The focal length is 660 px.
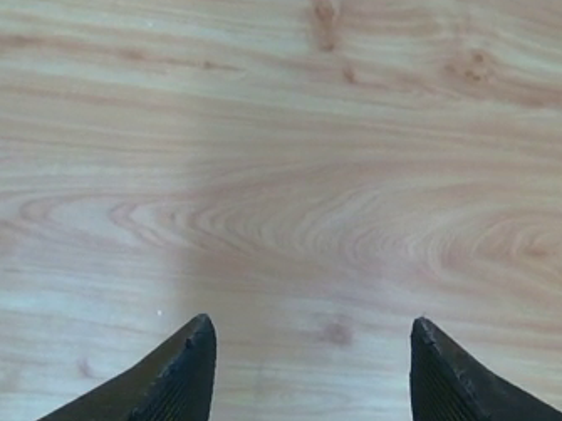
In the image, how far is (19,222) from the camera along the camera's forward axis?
1.082 ft

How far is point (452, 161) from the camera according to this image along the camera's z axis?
0.369m

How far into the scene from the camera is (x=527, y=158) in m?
0.376

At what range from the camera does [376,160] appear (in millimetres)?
361

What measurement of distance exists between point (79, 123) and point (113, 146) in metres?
0.020

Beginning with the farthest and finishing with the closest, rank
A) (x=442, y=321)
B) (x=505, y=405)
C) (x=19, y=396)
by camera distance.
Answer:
(x=442, y=321) → (x=19, y=396) → (x=505, y=405)

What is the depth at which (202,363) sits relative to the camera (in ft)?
0.425

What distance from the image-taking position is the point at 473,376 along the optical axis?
10.5 centimetres

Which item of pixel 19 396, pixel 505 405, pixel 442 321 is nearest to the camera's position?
pixel 505 405

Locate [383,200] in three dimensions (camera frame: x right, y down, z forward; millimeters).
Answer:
(57, -5, 361)

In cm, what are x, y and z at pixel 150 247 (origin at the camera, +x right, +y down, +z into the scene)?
(-6.7, 1.9, 33.9)

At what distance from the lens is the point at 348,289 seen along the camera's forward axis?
354 mm

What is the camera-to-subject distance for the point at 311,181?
355 millimetres

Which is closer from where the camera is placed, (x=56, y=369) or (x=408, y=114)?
(x=56, y=369)

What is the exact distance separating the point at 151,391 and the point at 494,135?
1.041ft

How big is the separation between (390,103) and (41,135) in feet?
0.603

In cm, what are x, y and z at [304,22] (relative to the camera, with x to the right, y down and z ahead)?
(1.3, -10.1, 36.0)

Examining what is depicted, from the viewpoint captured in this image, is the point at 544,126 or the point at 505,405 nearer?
the point at 505,405

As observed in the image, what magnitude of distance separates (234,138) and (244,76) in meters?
0.034

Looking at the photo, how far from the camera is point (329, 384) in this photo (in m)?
0.349

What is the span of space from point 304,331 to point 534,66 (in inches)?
8.06

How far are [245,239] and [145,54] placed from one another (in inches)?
4.25

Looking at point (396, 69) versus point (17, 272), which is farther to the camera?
point (396, 69)
